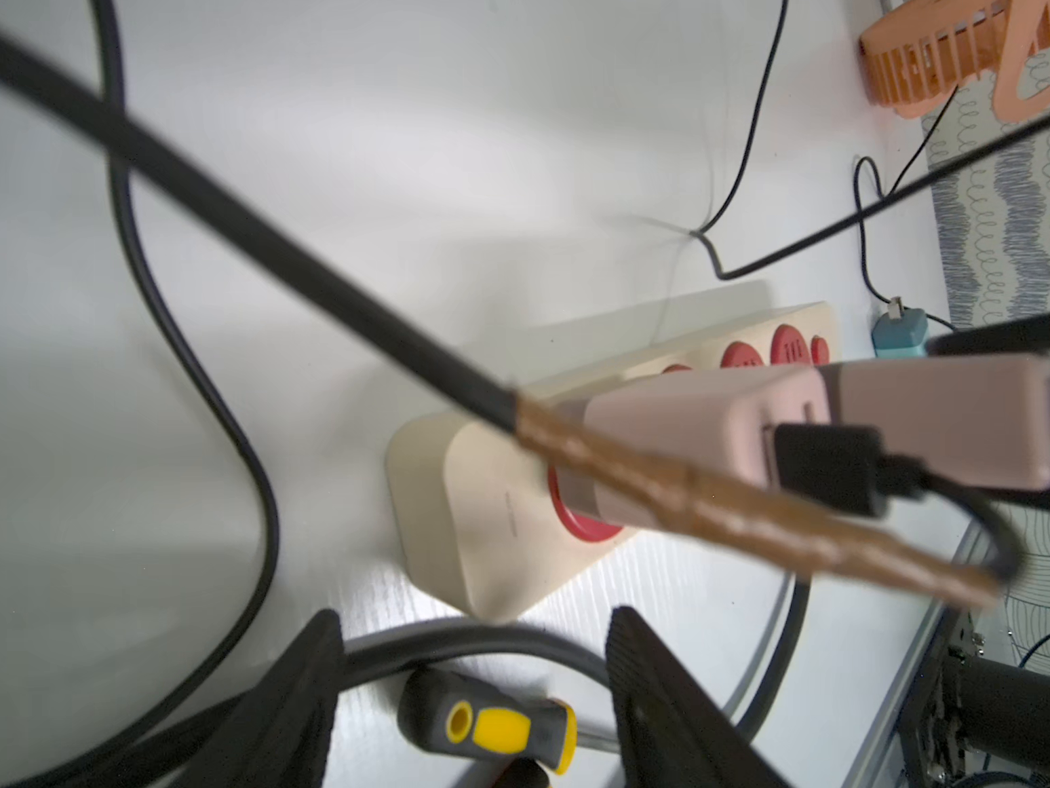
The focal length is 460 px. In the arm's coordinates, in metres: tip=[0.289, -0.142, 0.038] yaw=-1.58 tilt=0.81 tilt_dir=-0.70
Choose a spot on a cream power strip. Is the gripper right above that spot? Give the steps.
Cream power strip: pixel (495, 544)
Going straight down, the gripper lands at: (456, 619)
Offset right in the picture: about 0.006 m
Offset up in the picture: about 0.015 m
Picture right, in the arm's axes = (cos(yaw), sin(yaw)) = (cos(-1.58), sin(-1.58)) = (-0.009, -1.000)
Picture up, in the arm's axes = (-sin(yaw), cos(yaw)) = (1.000, -0.009)
Move = offset right * picture right + offset up * picture up = 0.006 * (-0.009, -1.000) + 0.015 * (1.000, -0.009) = (0.015, -0.006) m
Goal = tip + move = (0.289, -0.142) + (0.015, -0.006) = (0.304, -0.148) m
Distance to move = sqrt(0.015^2 + (-0.006)^2) = 0.016 m
Lined up (within 0.02 m)? 0.016 < 0.02, so yes
